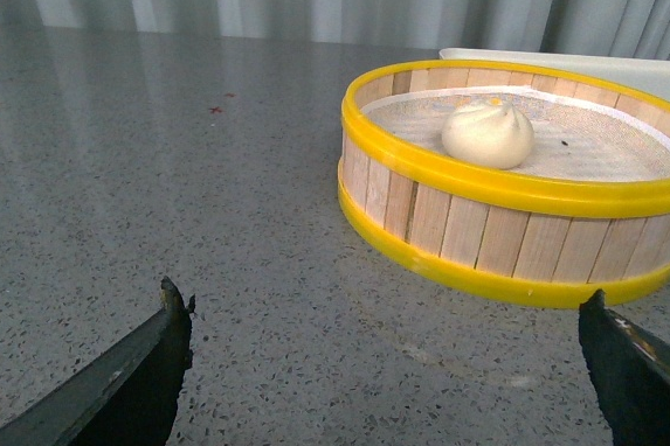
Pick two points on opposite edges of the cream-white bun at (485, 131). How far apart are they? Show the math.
Real size ≈ 5.6 cm
Edges: (445, 121), (533, 143)
Apparent size = sqrt((533 - 445)^2 + (143 - 121)^2) = 91 px
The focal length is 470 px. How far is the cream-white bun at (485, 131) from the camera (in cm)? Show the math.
Distance = focal length * real size / apparent size = 470 * 5.6 / 91 = 28.9 cm
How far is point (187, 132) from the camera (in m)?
0.39
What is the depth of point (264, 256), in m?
0.25
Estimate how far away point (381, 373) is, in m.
0.19
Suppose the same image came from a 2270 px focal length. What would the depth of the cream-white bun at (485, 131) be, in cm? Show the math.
Distance = focal length * real size / apparent size = 2270 * 5.6 / 91 = 139.7 cm
